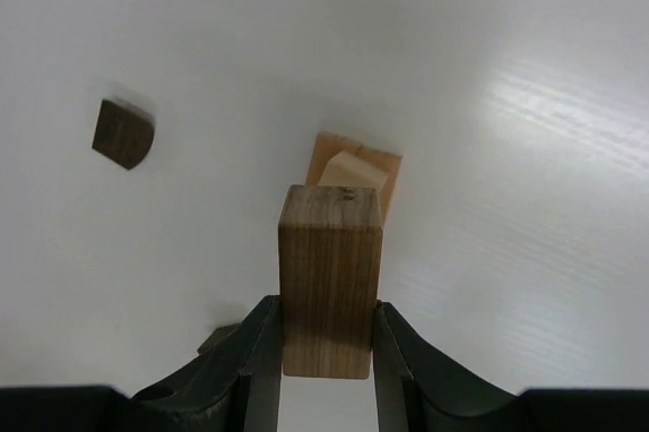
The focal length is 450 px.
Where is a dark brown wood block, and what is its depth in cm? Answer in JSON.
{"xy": [124, 130], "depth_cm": 27.3}
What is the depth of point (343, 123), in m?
0.253
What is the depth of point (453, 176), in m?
0.249
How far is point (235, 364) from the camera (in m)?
0.087
